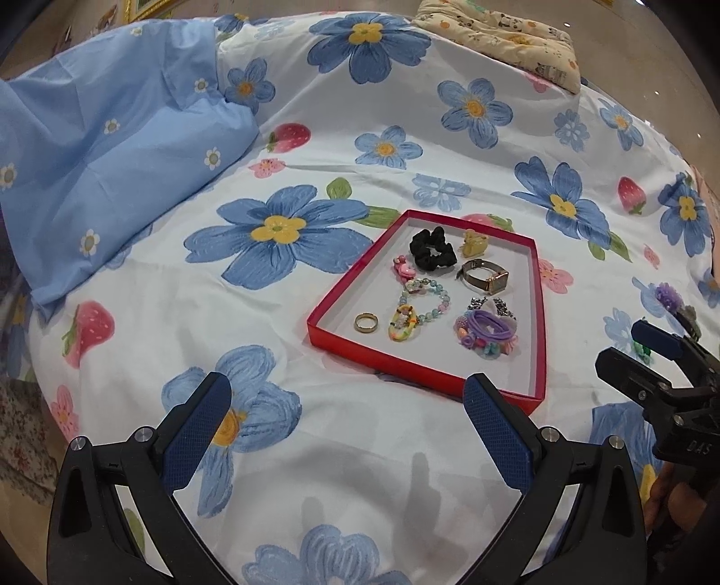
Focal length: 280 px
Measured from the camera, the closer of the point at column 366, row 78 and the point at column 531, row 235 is the point at column 531, row 235.
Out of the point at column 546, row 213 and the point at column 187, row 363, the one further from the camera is the point at column 546, row 213.
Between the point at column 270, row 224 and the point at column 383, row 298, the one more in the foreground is the point at column 383, row 298.
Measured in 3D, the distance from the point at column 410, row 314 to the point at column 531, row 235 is 30.5 centimetres.
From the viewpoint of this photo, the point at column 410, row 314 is 26.4 centimetres away.
